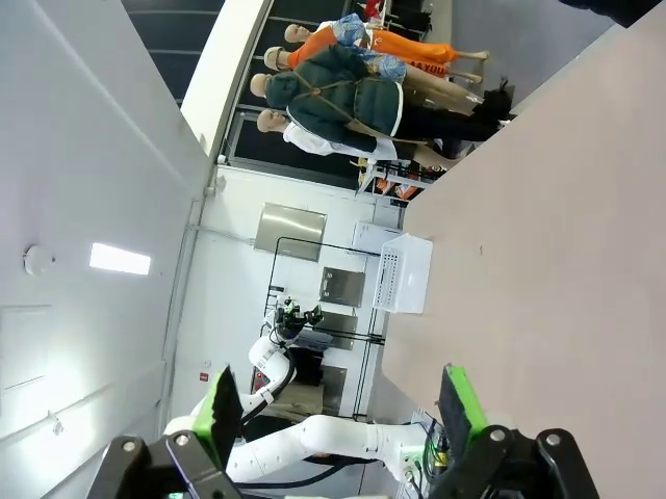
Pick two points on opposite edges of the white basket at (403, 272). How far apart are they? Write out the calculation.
Physical size ≈ 19.6 cm
Edges: (397, 312), (409, 234)
Size in the image = √((409 − 397)² + (312 − 234)²) = 79 px
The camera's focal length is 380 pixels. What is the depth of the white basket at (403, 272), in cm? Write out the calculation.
Distance from the camera = focal length × physical size / size in the image = 380 × 19.6 / 79 = 94.3 cm
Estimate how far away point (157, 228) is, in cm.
310.8
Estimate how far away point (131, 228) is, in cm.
261.1
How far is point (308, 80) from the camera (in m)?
1.960
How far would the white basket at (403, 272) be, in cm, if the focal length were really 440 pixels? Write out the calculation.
Distance from the camera = focal length × physical size / size in the image = 440 × 19.6 / 79 = 109.2 cm
